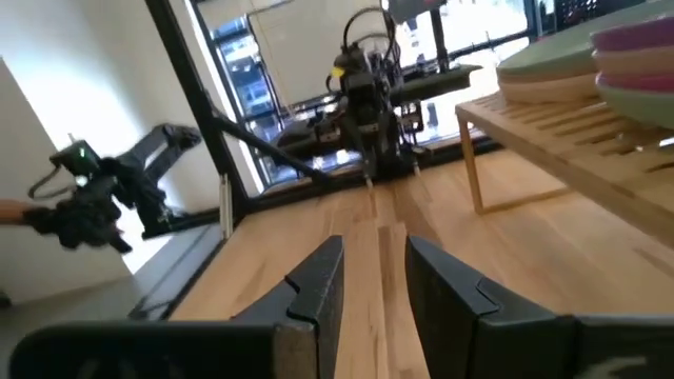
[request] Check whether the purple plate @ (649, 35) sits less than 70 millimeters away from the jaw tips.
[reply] Nope.
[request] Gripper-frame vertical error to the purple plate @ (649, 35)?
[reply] 69 millimeters up.
